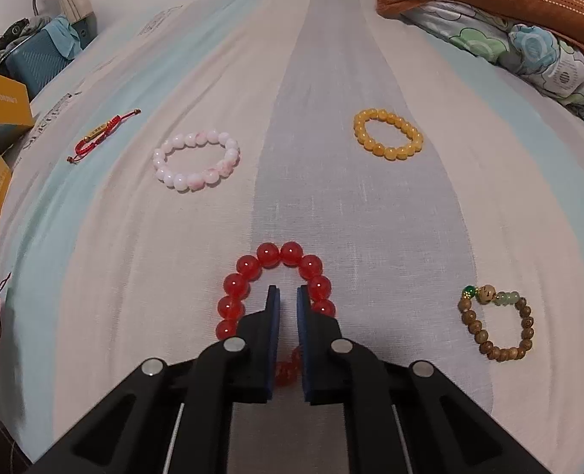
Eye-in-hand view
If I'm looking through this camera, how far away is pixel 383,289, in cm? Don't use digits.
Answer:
Fourteen centimetres.
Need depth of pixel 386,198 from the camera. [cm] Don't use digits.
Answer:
Seventeen centimetres.
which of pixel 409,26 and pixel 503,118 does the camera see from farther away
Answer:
Pixel 409,26.
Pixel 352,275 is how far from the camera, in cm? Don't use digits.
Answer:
Fifteen centimetres.
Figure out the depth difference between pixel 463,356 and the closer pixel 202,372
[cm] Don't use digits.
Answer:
Six centimetres.
